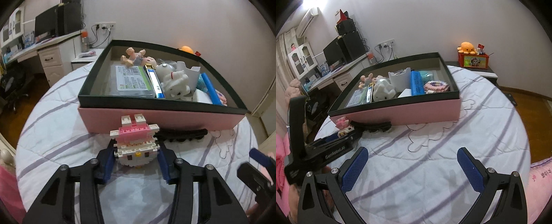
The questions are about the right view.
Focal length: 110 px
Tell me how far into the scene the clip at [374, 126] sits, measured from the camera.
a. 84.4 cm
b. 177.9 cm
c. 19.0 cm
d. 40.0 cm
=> c.
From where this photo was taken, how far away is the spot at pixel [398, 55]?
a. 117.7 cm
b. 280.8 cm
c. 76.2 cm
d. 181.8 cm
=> a.
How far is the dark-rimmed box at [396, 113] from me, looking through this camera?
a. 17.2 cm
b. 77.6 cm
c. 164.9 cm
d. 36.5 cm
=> a.
